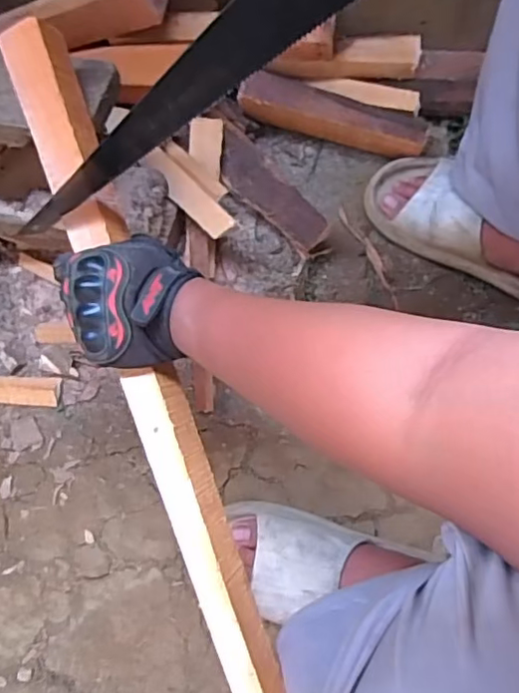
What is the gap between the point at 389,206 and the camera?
0.74 metres

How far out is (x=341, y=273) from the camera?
30.17 inches

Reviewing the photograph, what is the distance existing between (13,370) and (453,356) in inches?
24.08

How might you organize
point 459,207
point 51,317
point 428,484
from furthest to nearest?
point 51,317, point 459,207, point 428,484

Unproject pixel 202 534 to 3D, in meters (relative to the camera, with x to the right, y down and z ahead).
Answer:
(-0.047, 0.156, 0.490)

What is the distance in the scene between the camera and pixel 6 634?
68.2cm

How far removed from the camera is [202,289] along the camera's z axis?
43.3cm

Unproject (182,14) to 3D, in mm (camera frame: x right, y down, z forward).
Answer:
(-94, -407, 731)

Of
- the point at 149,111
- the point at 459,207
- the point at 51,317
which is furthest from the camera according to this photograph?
the point at 51,317

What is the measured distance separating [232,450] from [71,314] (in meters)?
0.31

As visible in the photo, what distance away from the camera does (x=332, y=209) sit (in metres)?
0.78

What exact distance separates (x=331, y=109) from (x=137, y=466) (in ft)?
1.63

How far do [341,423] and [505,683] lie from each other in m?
0.13

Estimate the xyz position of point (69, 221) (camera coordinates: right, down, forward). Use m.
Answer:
(-0.165, -0.108, 0.518)

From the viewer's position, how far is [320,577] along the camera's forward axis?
23.69 inches

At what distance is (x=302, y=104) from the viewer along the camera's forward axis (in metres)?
0.74

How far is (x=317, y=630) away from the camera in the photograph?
1.552 ft

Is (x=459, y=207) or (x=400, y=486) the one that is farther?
(x=459, y=207)

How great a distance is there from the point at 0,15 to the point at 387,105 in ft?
1.68

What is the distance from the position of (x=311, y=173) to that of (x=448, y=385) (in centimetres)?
59.3

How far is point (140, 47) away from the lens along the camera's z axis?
2.379 ft

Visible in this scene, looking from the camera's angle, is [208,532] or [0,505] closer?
[208,532]
